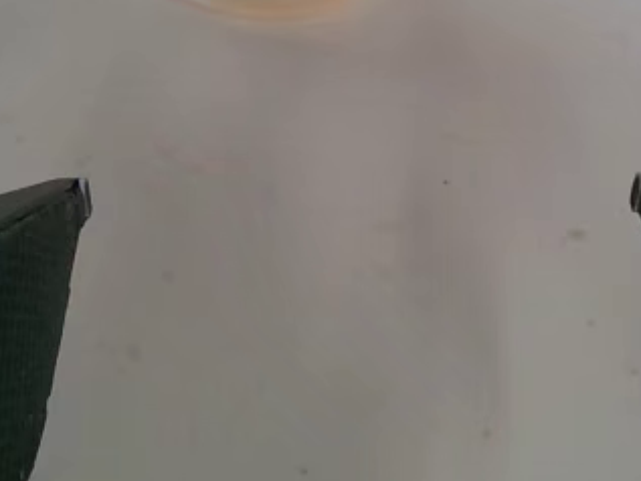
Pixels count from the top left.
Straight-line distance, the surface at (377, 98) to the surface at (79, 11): 9.0 cm.
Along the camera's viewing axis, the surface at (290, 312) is 16.7 cm out.
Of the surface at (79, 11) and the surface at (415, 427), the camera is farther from the surface at (79, 11).
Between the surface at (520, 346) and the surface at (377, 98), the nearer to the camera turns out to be the surface at (520, 346).
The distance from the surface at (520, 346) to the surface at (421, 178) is 5.1 cm.
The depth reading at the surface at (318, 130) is 20.6 cm.
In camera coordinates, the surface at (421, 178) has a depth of 20.0 cm.
